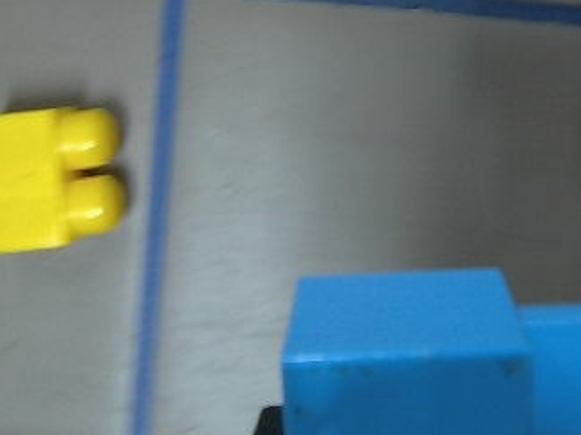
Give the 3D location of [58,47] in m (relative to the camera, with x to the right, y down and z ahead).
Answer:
(-0.111, -0.082, 0.421)

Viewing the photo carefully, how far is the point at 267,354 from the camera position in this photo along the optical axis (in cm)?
44.8

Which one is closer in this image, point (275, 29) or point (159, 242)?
point (275, 29)

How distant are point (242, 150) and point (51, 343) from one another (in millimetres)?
142

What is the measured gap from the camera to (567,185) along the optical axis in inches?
15.95

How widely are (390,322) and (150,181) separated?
310 mm

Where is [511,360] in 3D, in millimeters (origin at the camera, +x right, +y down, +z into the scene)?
(33, 22, 127)

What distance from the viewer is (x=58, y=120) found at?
415 mm

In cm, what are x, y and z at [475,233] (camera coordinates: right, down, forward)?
(9.2, 0.9, 41.8)

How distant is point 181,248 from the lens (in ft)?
1.44

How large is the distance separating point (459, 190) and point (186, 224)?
0.14 m

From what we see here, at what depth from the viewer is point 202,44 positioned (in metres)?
0.41

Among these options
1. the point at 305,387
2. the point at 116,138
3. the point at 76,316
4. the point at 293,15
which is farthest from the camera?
the point at 76,316

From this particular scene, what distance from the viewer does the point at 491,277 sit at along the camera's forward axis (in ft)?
0.48

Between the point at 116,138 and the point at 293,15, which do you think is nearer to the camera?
the point at 293,15

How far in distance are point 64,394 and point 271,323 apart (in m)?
0.11

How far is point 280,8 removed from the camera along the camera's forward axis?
402 mm

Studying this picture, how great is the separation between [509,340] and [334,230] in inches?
11.75

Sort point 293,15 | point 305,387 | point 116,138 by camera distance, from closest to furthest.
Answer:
1. point 305,387
2. point 293,15
3. point 116,138

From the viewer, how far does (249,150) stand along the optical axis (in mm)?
422

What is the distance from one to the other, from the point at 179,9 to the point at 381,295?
0.29m

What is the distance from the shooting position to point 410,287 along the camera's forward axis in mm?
146

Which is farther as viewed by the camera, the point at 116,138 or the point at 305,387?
the point at 116,138
